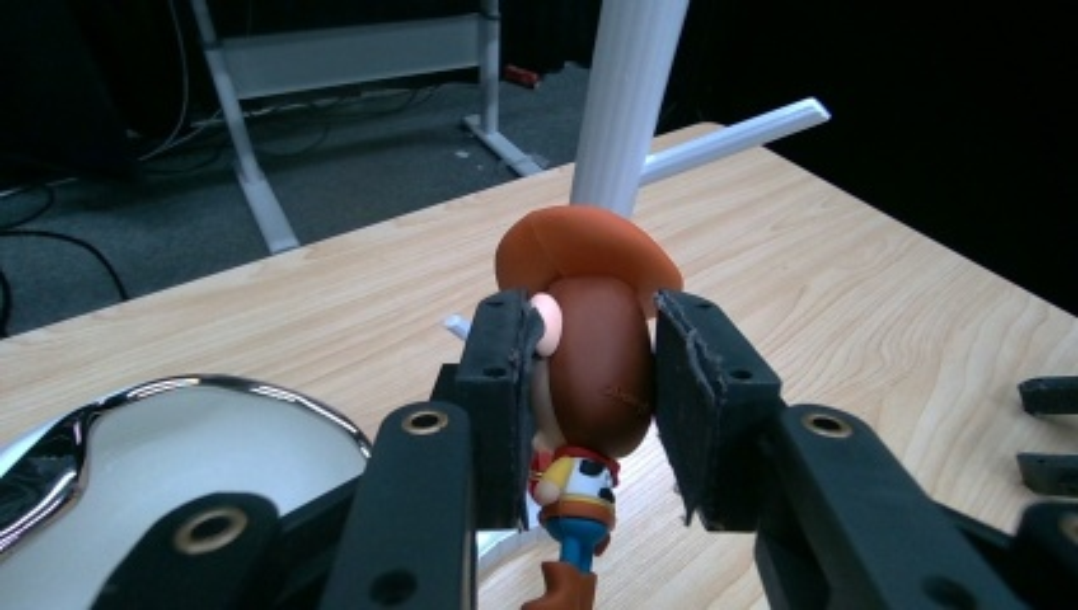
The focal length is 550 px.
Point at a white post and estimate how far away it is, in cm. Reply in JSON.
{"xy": [639, 34], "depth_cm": 13.1}
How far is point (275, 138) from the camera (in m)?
1.786
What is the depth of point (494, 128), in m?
1.846
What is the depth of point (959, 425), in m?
0.344
